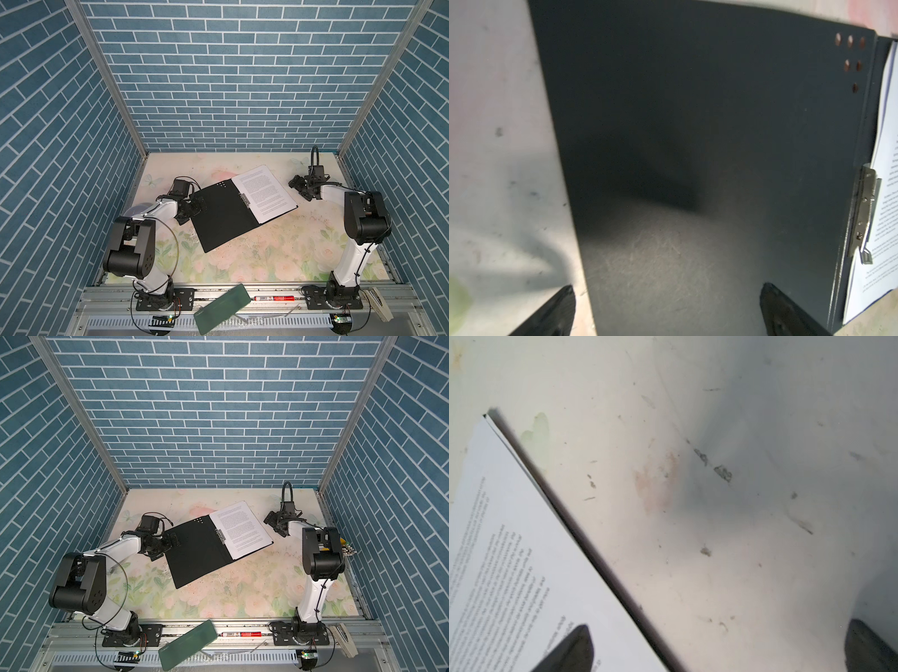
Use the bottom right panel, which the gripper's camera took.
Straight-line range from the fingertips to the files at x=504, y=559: 6.9 inches.
